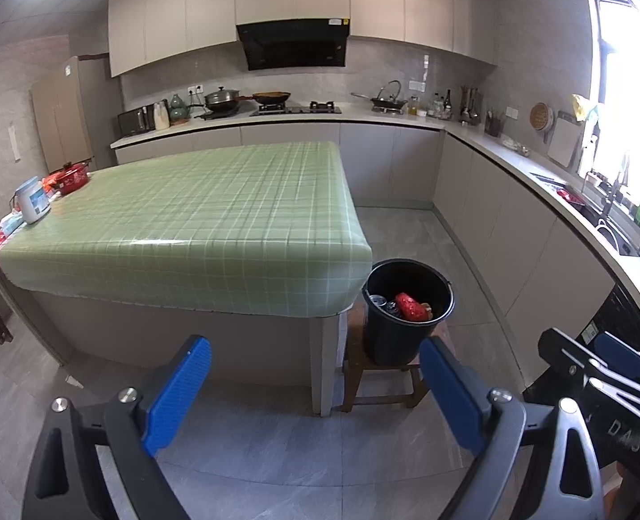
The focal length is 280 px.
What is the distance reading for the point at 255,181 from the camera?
66.9 cm

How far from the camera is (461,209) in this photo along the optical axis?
177.1 cm

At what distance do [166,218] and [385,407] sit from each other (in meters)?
1.06

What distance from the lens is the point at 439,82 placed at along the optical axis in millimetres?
2005

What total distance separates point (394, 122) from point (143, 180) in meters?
1.78

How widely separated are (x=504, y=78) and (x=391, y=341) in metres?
2.37

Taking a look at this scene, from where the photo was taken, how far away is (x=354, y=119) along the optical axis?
1.85m

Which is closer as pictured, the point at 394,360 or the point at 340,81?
the point at 394,360

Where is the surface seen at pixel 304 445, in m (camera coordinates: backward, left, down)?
(-0.889, 0.055, 0.725)

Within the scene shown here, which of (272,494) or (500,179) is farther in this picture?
(500,179)

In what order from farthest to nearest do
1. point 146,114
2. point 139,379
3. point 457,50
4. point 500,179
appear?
point 146,114 → point 457,50 → point 500,179 → point 139,379

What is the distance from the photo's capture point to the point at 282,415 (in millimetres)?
990

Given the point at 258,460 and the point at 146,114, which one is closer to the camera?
the point at 258,460

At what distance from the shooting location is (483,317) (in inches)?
54.24

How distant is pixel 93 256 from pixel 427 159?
2256mm

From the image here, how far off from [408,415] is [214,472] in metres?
0.83

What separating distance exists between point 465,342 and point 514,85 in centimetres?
199.3

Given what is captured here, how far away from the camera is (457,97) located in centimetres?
207.4

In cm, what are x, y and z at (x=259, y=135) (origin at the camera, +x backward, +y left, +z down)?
(-190.7, 46.1, -95.7)

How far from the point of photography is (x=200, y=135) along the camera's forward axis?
6.150 feet

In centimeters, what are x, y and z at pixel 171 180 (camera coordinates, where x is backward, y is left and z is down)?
(-71.5, 44.7, -24.2)

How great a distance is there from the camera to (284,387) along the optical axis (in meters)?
1.10

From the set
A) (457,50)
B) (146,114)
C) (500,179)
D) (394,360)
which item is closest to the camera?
(394,360)
